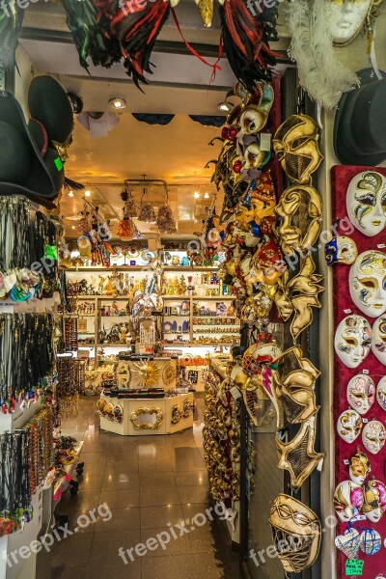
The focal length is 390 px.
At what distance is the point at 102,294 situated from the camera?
8.36 metres

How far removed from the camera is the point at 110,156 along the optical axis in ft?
12.3

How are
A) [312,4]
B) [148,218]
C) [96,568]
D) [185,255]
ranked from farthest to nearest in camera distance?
[185,255]
[148,218]
[96,568]
[312,4]

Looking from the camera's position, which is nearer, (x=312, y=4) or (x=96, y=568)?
(x=312, y=4)

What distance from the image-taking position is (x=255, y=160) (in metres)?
1.65

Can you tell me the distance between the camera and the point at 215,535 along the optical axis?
9.77 feet

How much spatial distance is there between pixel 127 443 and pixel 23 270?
4101 mm

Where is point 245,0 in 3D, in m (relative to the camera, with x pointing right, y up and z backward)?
(0.16, 0.87, -1.17)

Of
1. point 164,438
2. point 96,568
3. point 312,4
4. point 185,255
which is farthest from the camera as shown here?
point 185,255

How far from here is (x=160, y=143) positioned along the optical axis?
3461 mm

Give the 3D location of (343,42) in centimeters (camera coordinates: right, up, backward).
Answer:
(55, 90, -141)

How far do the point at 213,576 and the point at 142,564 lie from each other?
1.63 ft

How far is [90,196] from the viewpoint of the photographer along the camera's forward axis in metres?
4.98

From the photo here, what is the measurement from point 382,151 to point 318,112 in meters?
0.27

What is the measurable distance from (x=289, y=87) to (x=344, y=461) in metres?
1.45

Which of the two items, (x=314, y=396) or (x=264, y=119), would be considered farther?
(x=264, y=119)

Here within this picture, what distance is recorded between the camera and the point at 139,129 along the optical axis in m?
3.18

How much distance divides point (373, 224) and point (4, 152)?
1.32m

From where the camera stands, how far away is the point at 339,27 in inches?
51.9

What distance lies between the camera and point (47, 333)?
67.9 inches

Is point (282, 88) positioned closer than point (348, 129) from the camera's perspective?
No

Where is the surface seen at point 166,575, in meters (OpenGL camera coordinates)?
(-0.17, -1.86, -2.51)

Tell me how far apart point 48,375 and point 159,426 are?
12.8 ft
